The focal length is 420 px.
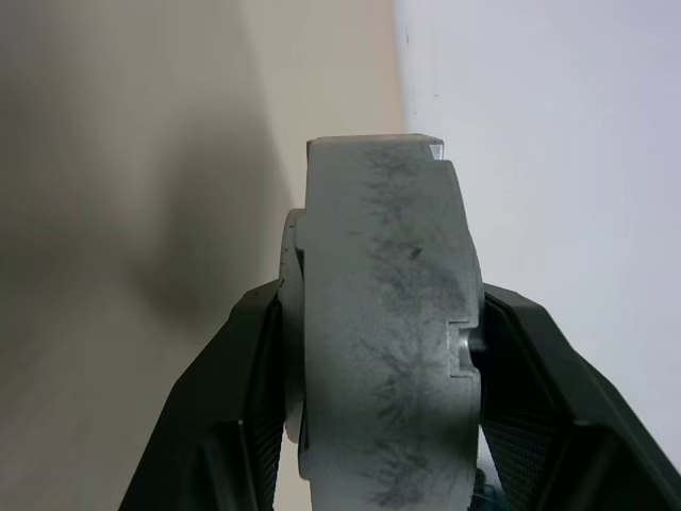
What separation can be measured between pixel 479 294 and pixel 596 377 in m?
0.022

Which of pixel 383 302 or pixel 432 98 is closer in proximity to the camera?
pixel 383 302

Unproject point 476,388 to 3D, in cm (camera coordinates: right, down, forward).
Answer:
(2.2, 2.1, 6.6)

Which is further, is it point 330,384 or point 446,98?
point 446,98

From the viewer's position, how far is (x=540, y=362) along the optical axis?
0.213 feet

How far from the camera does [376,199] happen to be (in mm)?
79

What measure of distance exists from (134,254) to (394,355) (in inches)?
2.53

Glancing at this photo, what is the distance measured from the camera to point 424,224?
0.247ft

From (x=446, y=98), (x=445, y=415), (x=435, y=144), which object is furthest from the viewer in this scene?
(x=446, y=98)

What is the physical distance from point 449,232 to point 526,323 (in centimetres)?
2.0

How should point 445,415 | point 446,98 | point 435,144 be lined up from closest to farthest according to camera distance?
point 445,415 → point 435,144 → point 446,98

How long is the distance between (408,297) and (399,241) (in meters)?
0.011

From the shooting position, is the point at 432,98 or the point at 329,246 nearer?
the point at 329,246

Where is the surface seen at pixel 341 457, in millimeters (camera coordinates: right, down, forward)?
(0, 32, 67)

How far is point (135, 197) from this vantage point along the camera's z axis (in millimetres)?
98

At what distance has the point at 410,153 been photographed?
3.34 inches

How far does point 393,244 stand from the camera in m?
0.073

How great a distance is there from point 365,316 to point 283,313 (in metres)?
0.019

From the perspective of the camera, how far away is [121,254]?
0.302ft

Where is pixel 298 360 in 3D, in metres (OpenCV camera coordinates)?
(-0.008, 0.019, 0.076)

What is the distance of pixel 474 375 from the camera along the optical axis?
6.7 centimetres

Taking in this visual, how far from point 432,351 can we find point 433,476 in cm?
2.1

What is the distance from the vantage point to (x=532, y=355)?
66 mm
